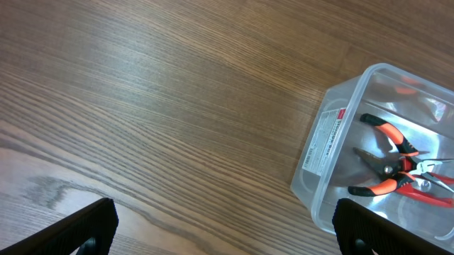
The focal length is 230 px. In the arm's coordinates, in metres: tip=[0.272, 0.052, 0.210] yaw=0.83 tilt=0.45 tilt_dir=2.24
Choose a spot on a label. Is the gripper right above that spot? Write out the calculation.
Label: pixel (327, 129)
Spot straight below the gripper: (213, 150)
Gap right in the picture ≈ 0.130 m
Gap up in the picture ≈ 0.032 m
Picture right, in the arm's axes = (cos(yaw), sin(yaw)) = (cos(0.83), sin(0.83)) = (0.675, 0.738)
Picture up, in the arm's axes = (-sin(yaw), cos(yaw)) = (-0.738, 0.675)
Move = gap right × picture right + gap up × picture up = 0.130 × (0.675, 0.738) + 0.032 × (-0.738, 0.675) = (0.064, 0.118) m
Goal = tip + move = (0.272, 0.052) + (0.064, 0.118) = (0.336, 0.170) m
Distance to move = √(0.064² + 0.118²) = 0.134 m
Lined up (within 0.02 m)? 0.134 ≥ 0.02, so no
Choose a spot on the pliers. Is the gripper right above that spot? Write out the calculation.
Pliers: pixel (398, 172)
Spot straight below the gripper: (213, 150)
Gap right in the picture ≈ 0.261 m
Gap up in the picture ≈ -0.029 m
Picture right, in the arm's axes = (cos(yaw), sin(yaw)) = (cos(0.83), sin(0.83)) = (0.675, 0.738)
Picture up, in the arm's axes = (-sin(yaw), cos(yaw)) = (-0.738, 0.675)
Move = gap right × picture right + gap up × picture up = 0.261 × (0.675, 0.738) + (-0.029) × (-0.738, 0.675) = (0.198, 0.173) m
Goal = tip + move = (0.272, 0.052) + (0.198, 0.173) = (0.470, 0.225) m
Distance to move = √(0.198² + 0.173²) = 0.263 m
Lined up (within 0.02 m)? 0.263 ≥ 0.02, so no
